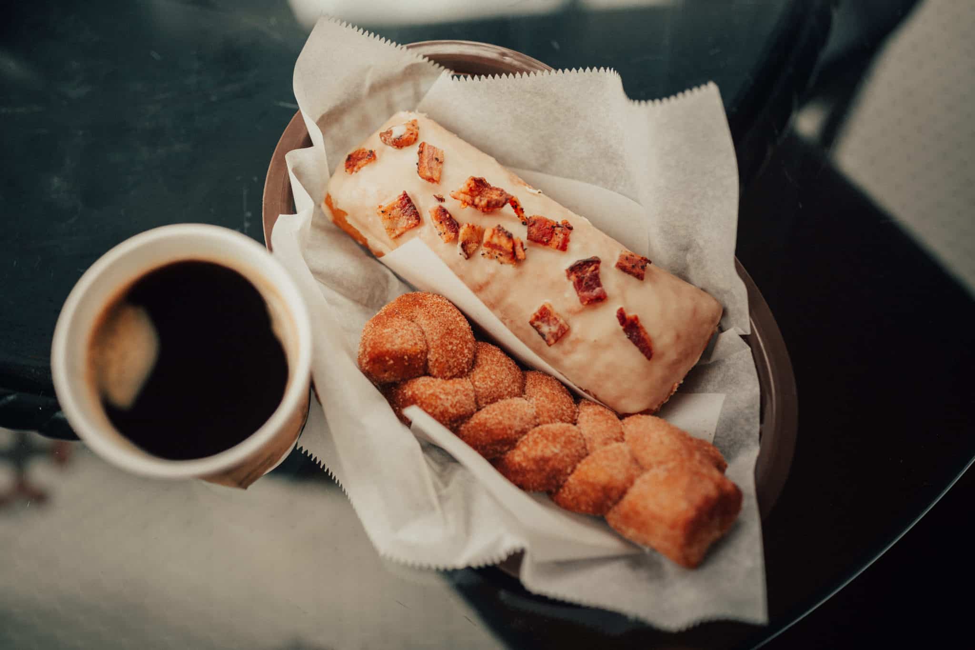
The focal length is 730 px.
Query: How wide does the coffee cup near (185,357) measure, in m? Use a full sentence.
Result: The estimated width of the coffee cup near (185,357) is 0.089 meters.
Query: Please compute the straight-line distance between the coffee cup near (185,357) and the paper coffee cup near (109,290). [m] Use a full sentence.
Result: The distance separating the coffee cup near (185,357) and the paper coffee cup near (109,290) is roughly 0.031 meters.
Query: What's the overall length of the maple bacon donut, in m? Use a full sentence.
Result: At full length, the maple bacon donut measures close to 0.166 meters.
Query: open gripper how much for the paper coffee cup near (109,290), in m? Use a full sentence.
Result: The span of the paper coffee cup near (109,290) from edge to edge is 0.084 meters.
Query: The bacon piece near (481,195) — how wide is it in reality, in m? Use a full sentence.
Result: In reality, the bacon piece near (481,195) is 0.012 meters wide.
